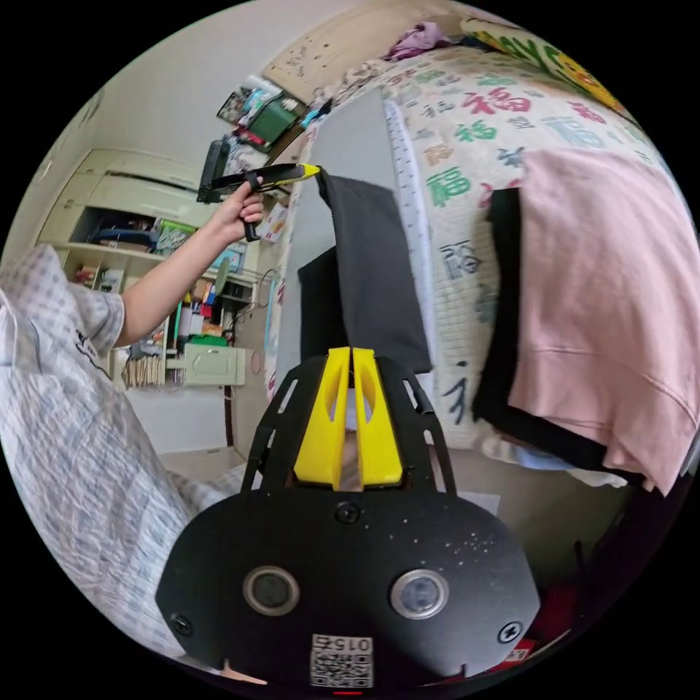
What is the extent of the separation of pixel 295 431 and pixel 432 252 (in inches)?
14.53

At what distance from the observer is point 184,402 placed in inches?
74.69

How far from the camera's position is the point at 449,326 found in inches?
12.16

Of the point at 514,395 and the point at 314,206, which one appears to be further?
the point at 314,206

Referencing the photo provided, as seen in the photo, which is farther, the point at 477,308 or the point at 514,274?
the point at 477,308

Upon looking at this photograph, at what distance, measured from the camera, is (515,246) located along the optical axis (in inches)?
7.53

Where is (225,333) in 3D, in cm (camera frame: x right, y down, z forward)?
(-156.3, -26.8, 225.6)

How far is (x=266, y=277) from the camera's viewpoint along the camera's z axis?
1.825 meters

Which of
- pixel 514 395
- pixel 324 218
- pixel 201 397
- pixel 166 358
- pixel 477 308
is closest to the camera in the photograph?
pixel 514 395

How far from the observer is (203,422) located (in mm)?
2062

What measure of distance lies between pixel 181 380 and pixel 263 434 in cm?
221.7

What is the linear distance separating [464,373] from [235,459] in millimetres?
2582

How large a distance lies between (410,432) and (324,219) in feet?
2.061

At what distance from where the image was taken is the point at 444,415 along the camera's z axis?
0.302 metres

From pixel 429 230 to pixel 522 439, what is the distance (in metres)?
0.369

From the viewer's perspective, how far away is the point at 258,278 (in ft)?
6.356

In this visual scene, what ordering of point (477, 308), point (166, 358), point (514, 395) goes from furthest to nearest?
point (166, 358) → point (477, 308) → point (514, 395)

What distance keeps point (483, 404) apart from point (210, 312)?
2.513 meters

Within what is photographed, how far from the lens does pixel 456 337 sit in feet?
0.986

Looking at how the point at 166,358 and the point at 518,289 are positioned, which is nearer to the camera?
the point at 518,289

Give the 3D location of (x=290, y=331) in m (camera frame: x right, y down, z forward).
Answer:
(-0.175, -0.068, 0.566)

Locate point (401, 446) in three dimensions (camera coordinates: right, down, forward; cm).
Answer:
(1.7, 3.2, 6.7)

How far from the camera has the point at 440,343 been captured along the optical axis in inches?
12.54
